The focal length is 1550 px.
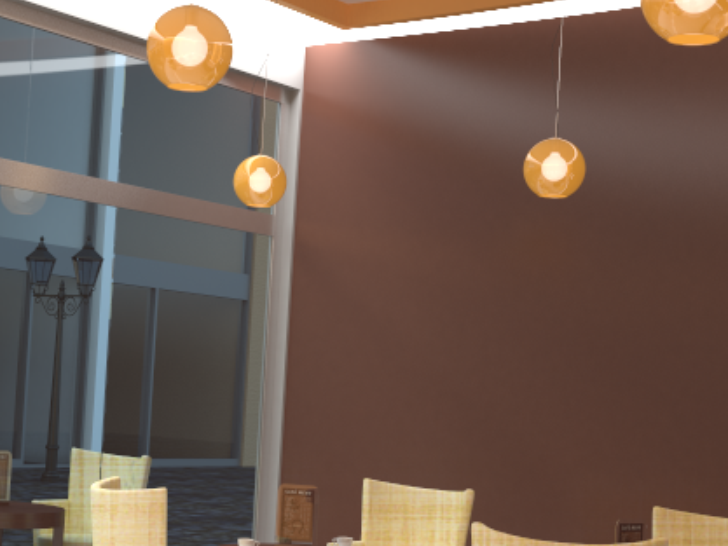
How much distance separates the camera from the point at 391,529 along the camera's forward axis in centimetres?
851

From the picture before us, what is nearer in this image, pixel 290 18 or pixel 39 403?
pixel 39 403

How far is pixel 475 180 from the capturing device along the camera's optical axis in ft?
31.7

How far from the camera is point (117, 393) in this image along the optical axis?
29.7ft

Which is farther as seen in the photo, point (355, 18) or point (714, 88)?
point (355, 18)

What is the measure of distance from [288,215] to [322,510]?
1.98 meters

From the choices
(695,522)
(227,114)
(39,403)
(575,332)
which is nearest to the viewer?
(695,522)

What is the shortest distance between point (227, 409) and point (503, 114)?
2.55 metres

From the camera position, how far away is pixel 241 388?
1006 cm

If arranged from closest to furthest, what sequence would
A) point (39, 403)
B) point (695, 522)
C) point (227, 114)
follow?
point (695, 522), point (39, 403), point (227, 114)

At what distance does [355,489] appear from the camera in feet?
32.6

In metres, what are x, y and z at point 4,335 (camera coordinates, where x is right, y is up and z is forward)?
(-1.95, -0.34, 8.29)

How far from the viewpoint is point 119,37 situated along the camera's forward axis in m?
9.06

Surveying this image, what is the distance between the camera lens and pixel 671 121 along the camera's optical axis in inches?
351

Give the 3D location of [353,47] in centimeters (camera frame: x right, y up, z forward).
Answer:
(-8, 148, 1029)

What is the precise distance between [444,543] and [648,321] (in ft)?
5.72

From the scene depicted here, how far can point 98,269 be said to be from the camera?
8923mm

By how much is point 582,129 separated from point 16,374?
358cm

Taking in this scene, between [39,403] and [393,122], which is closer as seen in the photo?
[39,403]

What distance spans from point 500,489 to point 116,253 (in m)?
2.70

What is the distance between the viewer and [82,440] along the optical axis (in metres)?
8.80

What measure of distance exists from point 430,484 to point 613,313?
1606mm

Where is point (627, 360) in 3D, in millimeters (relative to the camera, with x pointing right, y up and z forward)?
(1492, -500, 8932)
